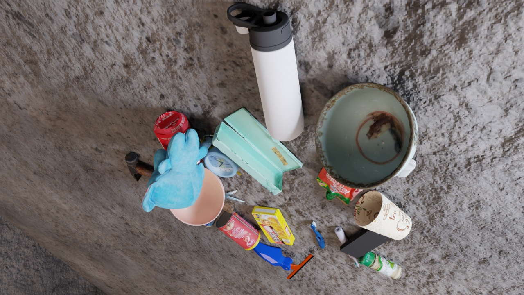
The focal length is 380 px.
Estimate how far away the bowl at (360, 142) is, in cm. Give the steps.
Opposite edges: (366, 82), (366, 189)
Actual size ≈ 16.8 cm
Size in the image = 189 - 82 = 107 px
Depth = focal length * actual size / size in the image = 380 * 16.8 / 107 = 59.7 cm
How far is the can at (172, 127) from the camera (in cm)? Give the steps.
Opposite edges: (158, 140), (184, 114)
Actual size ≈ 8.2 cm
Size in the image = sqrt((184 - 158)^2 + (140 - 114)^2) = 37 px
Depth = focal length * actual size / size in the image = 380 * 8.2 / 37 = 84.2 cm
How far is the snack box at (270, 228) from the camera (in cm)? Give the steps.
Opposite edges: (261, 206), (287, 244)
Actual size ≈ 12.8 cm
Size in the image = sqrt((287 - 261)^2 + (244 - 206)^2) = 46 px
Depth = focal length * actual size / size in the image = 380 * 12.8 / 46 = 105.7 cm
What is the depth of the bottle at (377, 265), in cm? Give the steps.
Opposite edges: (360, 257), (401, 275)
Actual size ≈ 11.5 cm
Size in the image = sqrt((401 - 360)^2 + (275 - 257)^2) = 45 px
Depth = focal length * actual size / size in the image = 380 * 11.5 / 45 = 97.1 cm
